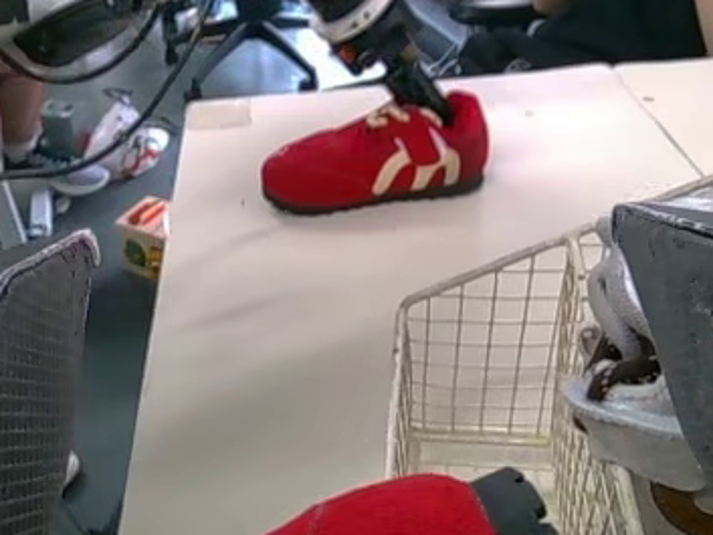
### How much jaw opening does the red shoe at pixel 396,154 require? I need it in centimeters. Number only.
6.2

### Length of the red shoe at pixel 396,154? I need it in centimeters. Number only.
16.0

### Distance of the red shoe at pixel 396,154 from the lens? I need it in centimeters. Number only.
53.8

